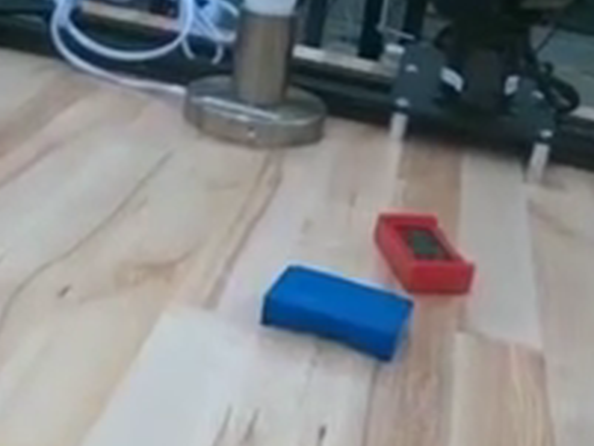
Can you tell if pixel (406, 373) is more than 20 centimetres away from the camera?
Yes
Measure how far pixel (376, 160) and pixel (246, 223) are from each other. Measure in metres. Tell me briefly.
Pixel (376, 160) and pixel (246, 223) are 0.158 metres apart.
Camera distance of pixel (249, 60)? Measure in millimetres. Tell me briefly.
The distance from the camera to pixel (249, 60) is 672 millimetres.
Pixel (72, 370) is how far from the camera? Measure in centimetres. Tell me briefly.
Pixel (72, 370) has a depth from the camera of 38.5 centimetres.
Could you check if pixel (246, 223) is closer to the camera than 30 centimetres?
No
